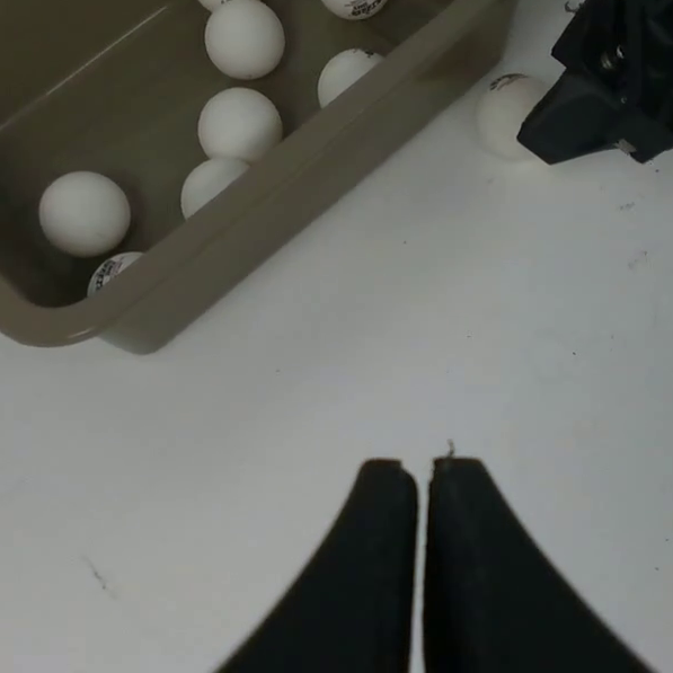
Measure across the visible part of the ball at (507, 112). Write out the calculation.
Real span ≈ 3.8 cm
Edges: (497, 155), (517, 73)
Span in the image = √((517 - 497)² + (155 - 73)²) = 84 px
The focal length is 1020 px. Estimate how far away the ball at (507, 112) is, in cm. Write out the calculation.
Depth = focal length × real span / span in the image = 1020 × 3.8 / 84 = 46.1 cm
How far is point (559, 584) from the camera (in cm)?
8.8
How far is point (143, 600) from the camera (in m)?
0.41
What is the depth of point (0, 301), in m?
0.38
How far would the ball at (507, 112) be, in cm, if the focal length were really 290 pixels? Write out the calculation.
Depth = focal length × real span / span in the image = 290 × 3.8 / 84 = 13.1 cm
